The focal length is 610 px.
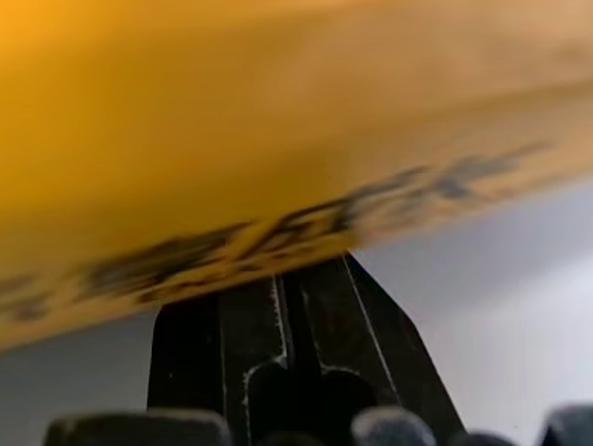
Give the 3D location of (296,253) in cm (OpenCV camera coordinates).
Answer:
(0.0, 0.3, 7.0)

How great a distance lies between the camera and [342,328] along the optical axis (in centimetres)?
6.8

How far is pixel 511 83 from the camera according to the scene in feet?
0.23

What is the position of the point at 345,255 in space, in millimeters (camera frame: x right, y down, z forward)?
(6, 4, 77)

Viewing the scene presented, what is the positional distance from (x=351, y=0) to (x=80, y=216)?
0.128ft

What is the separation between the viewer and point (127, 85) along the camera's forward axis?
0.06m

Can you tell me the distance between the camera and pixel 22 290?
0.07 meters

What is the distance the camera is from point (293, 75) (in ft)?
0.21

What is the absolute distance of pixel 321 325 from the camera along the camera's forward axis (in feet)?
0.22

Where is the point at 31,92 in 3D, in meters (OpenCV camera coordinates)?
(-0.027, -0.013, 0.058)

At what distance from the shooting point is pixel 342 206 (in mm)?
72

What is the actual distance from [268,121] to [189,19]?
1.6cm

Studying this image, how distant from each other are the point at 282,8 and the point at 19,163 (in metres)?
0.03

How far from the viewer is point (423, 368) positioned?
67mm

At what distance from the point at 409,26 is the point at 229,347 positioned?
0.04 meters

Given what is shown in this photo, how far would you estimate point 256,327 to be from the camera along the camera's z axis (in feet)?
0.22

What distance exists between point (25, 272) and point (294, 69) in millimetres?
36

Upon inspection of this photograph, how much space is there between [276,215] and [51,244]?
2.4 cm
